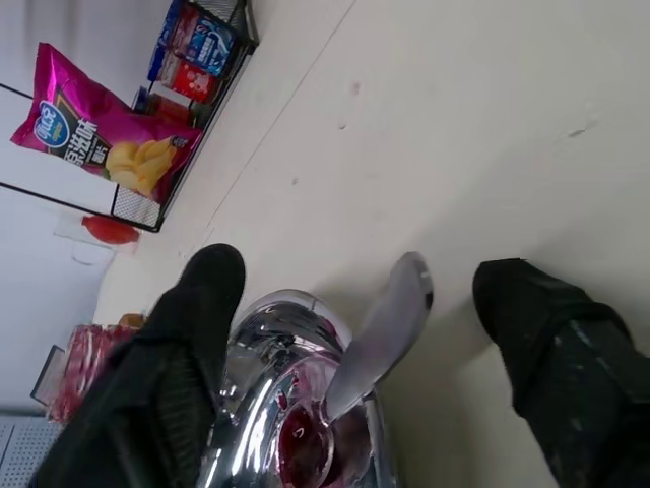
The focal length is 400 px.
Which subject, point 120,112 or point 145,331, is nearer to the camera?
point 145,331

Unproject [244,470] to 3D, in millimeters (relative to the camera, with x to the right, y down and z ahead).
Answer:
(-33, 100, 175)

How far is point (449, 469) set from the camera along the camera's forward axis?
0.339 ft

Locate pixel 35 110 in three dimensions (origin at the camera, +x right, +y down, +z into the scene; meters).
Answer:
(-0.338, -0.159, 0.468)

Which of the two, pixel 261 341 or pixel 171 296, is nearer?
pixel 171 296

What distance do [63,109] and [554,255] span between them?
20.70 inches

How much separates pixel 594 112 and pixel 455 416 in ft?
0.295

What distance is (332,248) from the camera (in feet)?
0.631

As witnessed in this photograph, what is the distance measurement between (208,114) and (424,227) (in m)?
0.443

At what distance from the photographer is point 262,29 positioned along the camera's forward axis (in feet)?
1.411

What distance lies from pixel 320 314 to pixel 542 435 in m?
0.077

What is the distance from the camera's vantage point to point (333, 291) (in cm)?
18.2

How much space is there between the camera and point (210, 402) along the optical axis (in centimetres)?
7.8

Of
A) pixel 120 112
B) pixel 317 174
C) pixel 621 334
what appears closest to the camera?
pixel 621 334

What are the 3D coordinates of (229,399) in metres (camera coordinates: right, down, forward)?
(-0.040, 0.068, 0.176)

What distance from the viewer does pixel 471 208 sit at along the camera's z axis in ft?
0.420

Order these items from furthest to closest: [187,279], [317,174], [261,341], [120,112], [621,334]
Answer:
[120,112]
[317,174]
[261,341]
[187,279]
[621,334]

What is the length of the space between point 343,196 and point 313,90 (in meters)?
0.107

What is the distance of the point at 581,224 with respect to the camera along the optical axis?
101 millimetres

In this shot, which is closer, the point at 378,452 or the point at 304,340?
the point at 378,452

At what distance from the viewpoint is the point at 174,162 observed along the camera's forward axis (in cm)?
52.2

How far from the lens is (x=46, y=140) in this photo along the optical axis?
480mm
